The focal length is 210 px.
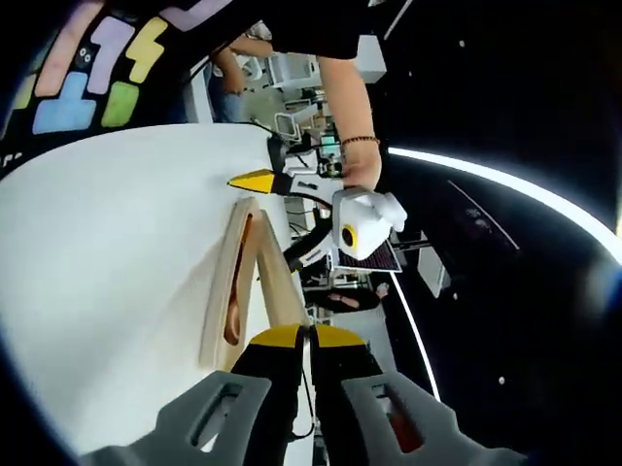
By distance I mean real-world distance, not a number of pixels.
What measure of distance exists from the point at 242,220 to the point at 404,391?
0.258 meters

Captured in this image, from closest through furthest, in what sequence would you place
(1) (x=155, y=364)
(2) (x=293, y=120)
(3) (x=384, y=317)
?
(1) (x=155, y=364)
(2) (x=293, y=120)
(3) (x=384, y=317)

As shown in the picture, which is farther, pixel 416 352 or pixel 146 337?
pixel 416 352

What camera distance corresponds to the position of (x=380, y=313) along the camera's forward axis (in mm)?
5159

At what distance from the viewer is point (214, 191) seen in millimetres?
223

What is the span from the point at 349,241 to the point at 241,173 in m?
0.201

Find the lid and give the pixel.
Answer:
[280, 282]

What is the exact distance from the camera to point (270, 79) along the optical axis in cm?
207.0

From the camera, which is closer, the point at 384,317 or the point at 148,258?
the point at 148,258

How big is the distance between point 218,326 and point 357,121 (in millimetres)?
343

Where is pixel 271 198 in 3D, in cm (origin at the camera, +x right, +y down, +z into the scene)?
(-8.7, -8.3, 48.1)

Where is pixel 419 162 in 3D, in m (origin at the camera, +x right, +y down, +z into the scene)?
(2.043, -1.299, 3.219)

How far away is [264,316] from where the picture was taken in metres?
0.347

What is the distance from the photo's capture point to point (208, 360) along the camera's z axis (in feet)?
0.487

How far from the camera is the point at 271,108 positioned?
9.978 ft

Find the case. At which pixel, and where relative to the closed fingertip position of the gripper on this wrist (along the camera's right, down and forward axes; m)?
(216,311), offset (-0.102, 0.022, 0.050)

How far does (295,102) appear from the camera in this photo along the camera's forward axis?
407.9 cm

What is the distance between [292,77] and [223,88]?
224.4 centimetres

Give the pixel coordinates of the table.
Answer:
[97, 243]

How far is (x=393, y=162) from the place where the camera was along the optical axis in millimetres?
4201
